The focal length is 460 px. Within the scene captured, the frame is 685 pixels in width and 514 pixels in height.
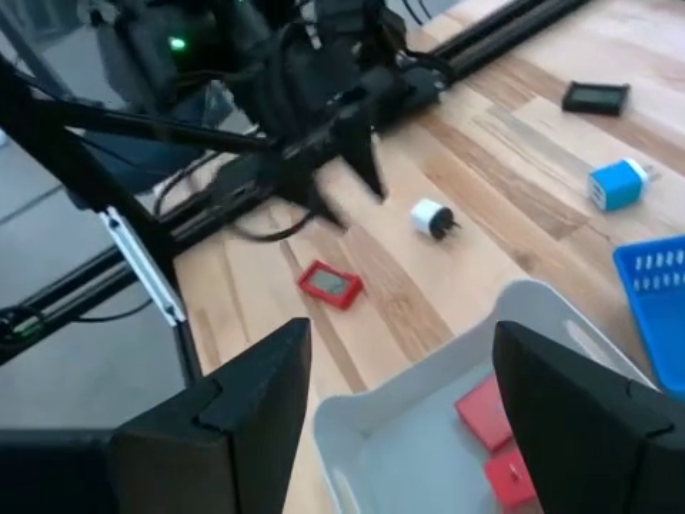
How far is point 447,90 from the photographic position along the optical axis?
0.629 m

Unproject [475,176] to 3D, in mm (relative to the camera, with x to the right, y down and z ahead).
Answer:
(151, -91, 515)

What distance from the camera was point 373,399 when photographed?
34.7 centimetres

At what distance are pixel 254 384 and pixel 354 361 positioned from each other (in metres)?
0.366

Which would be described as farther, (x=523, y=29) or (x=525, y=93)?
(x=523, y=29)

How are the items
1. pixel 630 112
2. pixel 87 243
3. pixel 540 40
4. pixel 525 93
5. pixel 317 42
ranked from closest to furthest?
pixel 317 42, pixel 630 112, pixel 525 93, pixel 540 40, pixel 87 243

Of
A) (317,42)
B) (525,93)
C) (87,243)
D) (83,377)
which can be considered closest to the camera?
(317,42)

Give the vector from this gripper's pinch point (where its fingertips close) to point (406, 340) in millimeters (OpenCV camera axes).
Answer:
(44, 57, 314)

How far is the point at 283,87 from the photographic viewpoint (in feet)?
1.109

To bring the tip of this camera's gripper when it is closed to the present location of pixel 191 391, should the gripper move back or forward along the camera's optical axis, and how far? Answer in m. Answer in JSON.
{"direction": "back", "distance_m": 0.040}

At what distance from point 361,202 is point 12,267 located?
2.699 meters

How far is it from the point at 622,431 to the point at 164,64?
31.8cm

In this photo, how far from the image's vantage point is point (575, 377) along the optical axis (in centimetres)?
7.3

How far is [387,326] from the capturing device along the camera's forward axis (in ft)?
1.440

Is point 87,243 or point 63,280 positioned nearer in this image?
point 63,280

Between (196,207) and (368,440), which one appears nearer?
(368,440)

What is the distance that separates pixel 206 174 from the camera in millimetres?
699

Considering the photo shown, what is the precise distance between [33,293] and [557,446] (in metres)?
0.733

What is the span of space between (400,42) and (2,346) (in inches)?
24.99

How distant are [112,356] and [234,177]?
6.161ft

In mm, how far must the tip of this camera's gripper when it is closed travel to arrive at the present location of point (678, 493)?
63

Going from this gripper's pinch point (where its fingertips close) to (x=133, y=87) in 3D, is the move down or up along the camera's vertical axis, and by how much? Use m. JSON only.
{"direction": "up", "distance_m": 0.133}

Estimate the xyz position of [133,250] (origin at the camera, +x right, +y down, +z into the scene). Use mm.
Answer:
(-242, -7, 543)

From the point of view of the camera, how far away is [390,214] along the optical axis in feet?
1.724

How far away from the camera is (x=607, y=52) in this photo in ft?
1.837

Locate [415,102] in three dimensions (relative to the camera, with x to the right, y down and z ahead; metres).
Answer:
(0.098, -0.205, 0.609)

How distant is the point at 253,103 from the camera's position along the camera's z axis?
1.182 ft
